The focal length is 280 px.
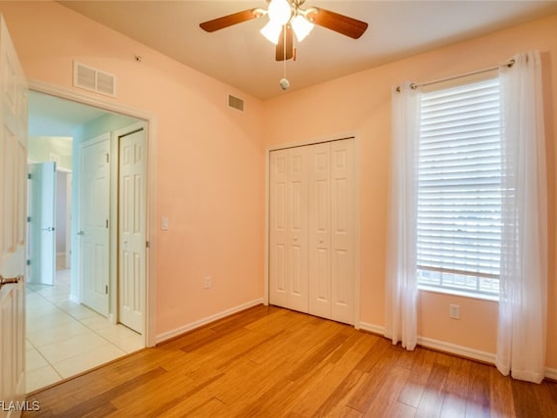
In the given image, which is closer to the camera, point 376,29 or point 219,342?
point 376,29

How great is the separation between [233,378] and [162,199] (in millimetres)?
1732

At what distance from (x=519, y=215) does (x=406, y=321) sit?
1298mm

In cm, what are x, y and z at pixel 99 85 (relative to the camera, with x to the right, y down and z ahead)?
(-147, -102, 236)

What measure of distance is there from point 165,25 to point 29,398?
2.97 meters

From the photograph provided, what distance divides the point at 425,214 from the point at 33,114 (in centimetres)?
473

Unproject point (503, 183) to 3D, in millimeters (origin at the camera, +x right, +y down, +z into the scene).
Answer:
(1796, -203, 2194)

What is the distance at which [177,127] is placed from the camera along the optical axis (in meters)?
2.95

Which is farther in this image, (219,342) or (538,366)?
(219,342)

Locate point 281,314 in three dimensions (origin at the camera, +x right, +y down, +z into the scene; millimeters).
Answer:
(41, 1328, 3533)

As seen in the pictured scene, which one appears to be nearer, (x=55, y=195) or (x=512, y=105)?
(x=512, y=105)

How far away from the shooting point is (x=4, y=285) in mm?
1393

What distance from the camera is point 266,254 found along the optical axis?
3918 mm

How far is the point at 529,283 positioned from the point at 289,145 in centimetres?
275

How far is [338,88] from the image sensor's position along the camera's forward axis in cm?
324

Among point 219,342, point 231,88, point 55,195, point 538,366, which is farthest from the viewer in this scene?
point 55,195

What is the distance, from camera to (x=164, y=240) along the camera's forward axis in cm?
282

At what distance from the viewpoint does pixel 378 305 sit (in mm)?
2941

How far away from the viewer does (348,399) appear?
1.94 m

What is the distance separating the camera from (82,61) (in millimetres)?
2265

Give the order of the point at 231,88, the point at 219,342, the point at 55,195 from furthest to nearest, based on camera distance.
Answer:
the point at 55,195, the point at 231,88, the point at 219,342

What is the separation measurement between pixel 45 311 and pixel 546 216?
5.39 meters

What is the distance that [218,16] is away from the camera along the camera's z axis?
7.41 feet
